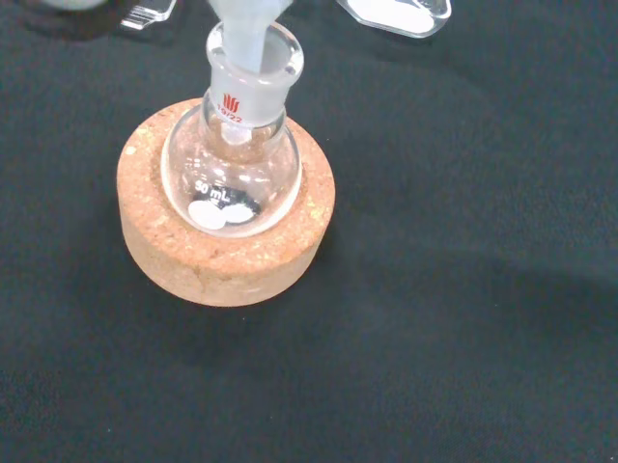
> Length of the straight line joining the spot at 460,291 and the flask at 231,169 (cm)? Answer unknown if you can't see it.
11.2cm.
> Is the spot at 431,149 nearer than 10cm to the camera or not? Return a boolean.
False
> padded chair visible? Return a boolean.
False
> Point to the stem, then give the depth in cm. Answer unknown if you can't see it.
242,28, 15.4cm
